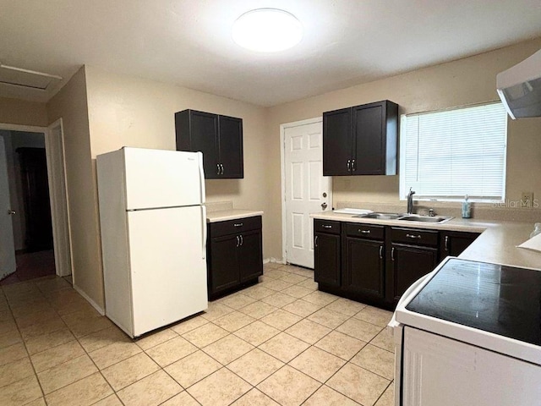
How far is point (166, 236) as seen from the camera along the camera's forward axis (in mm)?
2607

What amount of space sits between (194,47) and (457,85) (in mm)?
2523

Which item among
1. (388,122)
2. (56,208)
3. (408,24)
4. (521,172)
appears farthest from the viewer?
(56,208)

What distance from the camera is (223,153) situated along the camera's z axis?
3.65 m

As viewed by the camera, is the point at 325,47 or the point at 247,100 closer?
the point at 325,47

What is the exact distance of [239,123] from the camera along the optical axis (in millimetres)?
3820

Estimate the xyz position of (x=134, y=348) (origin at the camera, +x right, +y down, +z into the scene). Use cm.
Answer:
(-110, 119, 235)

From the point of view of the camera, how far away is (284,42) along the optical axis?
2137 millimetres

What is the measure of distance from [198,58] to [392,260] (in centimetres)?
267

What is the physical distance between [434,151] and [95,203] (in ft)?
11.8

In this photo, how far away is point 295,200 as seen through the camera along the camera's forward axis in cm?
438

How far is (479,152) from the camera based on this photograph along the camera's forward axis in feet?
9.34

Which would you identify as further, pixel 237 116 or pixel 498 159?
pixel 237 116

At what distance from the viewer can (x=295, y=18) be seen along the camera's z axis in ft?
6.61

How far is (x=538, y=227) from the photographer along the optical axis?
1.98 meters

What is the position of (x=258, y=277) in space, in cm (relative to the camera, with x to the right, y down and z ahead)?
(-17, 101, 389)

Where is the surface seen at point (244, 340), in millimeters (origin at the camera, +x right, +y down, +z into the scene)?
(-218, 1160, 2439)

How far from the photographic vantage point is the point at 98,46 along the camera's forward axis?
7.91 ft

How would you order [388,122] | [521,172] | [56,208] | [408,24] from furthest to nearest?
1. [56,208]
2. [388,122]
3. [521,172]
4. [408,24]

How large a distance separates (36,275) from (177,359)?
3.48m

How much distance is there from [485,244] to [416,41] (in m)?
1.75

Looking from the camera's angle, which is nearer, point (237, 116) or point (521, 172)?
point (521, 172)

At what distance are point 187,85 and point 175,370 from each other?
2.98m
